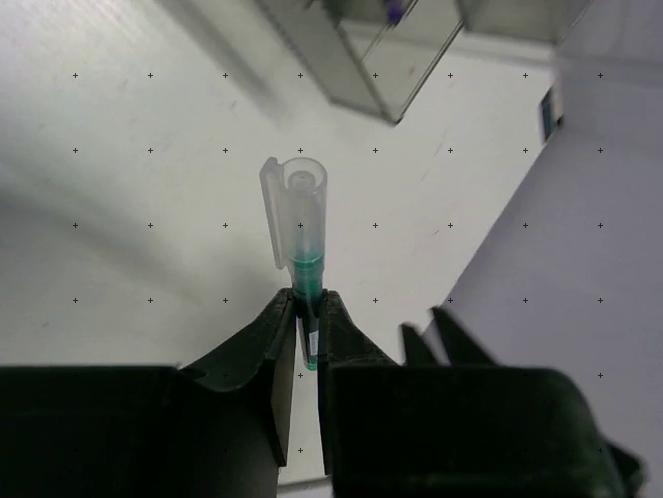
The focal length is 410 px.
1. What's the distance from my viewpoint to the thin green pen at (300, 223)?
~111 mm.
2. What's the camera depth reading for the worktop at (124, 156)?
~236 mm.
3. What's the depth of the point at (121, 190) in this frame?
~243 mm.
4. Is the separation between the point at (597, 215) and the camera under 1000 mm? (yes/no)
Yes.
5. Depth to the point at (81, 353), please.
~272 mm.
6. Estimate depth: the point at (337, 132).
~342 mm.
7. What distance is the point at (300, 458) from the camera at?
~569 mm.
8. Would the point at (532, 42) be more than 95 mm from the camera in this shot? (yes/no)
Yes.
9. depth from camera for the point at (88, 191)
~231 mm.
